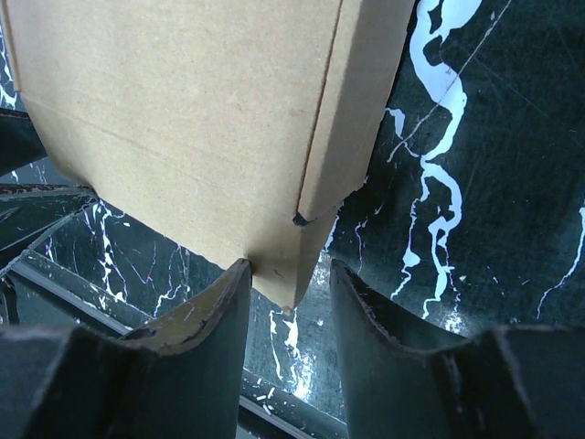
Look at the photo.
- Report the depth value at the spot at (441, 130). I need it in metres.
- about 0.138m
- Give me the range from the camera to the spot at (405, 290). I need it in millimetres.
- about 159mm
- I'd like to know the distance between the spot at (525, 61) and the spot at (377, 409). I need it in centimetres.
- about 12.2cm
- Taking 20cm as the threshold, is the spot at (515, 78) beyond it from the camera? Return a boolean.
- false
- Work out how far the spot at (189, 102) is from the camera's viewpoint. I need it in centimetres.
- about 12.9cm
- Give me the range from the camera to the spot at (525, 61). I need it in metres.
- about 0.121m
